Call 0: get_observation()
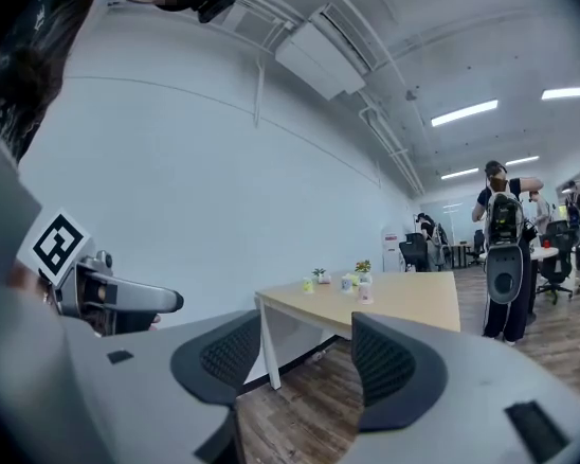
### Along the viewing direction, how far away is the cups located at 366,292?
approx. 0.62 metres

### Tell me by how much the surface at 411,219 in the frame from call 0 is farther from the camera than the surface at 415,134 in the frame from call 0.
approx. 1.62 metres

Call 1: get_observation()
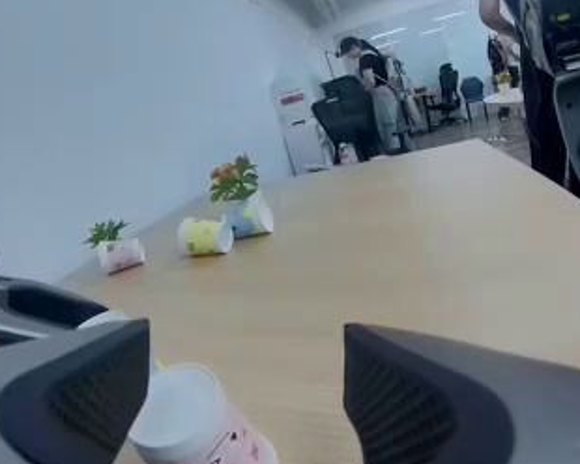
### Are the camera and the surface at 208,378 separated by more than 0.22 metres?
no

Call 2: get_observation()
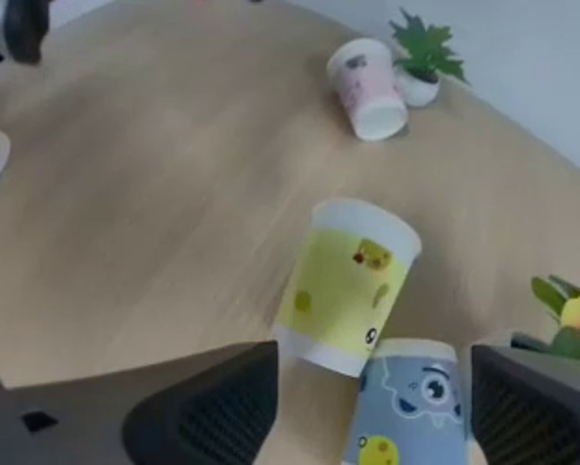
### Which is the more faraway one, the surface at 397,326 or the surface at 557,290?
the surface at 397,326

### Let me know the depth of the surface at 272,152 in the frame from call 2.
approx. 0.25 metres

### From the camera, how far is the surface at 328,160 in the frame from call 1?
approx. 2.36 metres

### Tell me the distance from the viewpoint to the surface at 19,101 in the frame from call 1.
approx. 0.49 metres

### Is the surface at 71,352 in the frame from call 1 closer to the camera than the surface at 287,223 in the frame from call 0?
yes

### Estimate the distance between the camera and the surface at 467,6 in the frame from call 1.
approx. 3.75 metres

